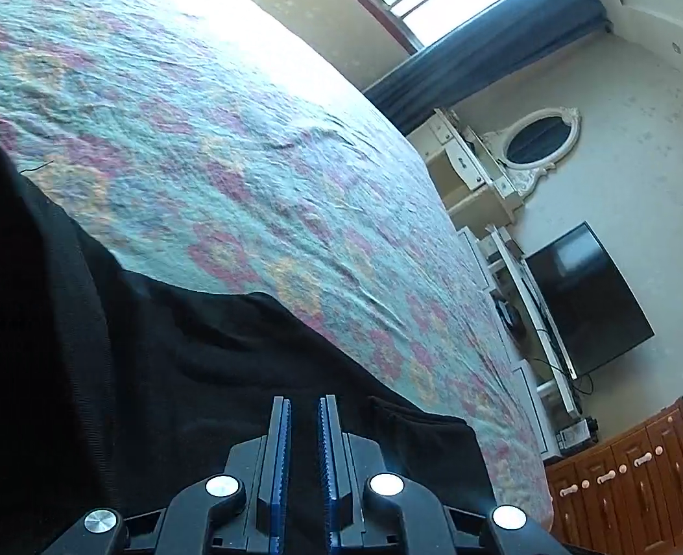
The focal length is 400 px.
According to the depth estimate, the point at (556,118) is 2.88 meters from the camera.
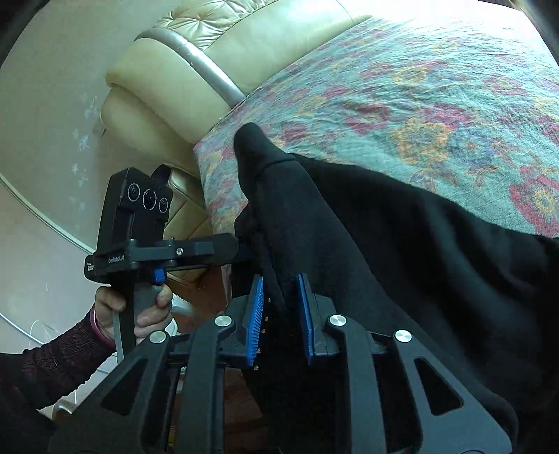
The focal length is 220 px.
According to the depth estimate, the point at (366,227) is 0.15 meters from the camera.
